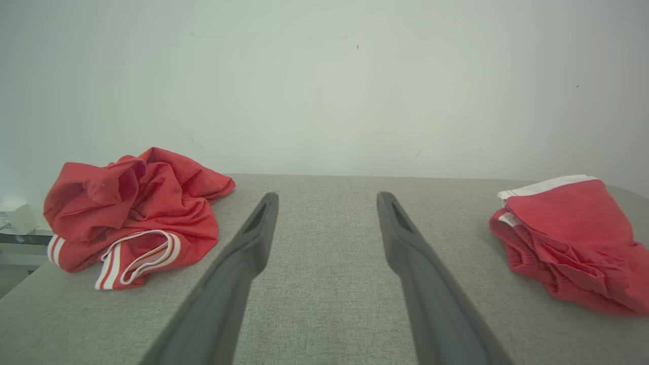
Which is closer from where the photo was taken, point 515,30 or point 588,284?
point 588,284

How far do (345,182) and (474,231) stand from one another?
0.21 m

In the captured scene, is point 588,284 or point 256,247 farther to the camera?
point 588,284

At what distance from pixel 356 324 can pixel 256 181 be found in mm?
301

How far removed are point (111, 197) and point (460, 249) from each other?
0.36 metres

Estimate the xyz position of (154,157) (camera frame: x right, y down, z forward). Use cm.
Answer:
(-19.5, -2.2, 28.2)

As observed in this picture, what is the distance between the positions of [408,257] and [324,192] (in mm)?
323

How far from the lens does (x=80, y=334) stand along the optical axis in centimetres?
19.3

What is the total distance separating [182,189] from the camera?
1.025 ft

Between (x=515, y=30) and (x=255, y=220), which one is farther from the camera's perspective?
(x=515, y=30)

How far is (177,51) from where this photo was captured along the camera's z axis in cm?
53.2

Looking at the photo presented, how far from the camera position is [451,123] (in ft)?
1.97

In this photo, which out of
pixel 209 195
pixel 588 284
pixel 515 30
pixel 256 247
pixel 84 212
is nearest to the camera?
pixel 256 247

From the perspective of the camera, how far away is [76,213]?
8.70 inches

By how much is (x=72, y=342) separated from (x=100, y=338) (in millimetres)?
23

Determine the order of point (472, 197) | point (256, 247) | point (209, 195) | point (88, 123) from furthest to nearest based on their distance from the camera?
1. point (88, 123)
2. point (472, 197)
3. point (209, 195)
4. point (256, 247)

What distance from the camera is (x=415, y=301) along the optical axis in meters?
0.07

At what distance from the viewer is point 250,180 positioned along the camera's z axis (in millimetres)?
446

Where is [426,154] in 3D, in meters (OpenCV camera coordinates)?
(0.264, -0.057, 0.632)

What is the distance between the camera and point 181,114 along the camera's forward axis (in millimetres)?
584

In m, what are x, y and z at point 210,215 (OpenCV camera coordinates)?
(-0.138, 0.048, 0.303)

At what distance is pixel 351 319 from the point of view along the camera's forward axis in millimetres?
207

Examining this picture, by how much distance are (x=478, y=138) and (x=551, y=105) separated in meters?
0.19
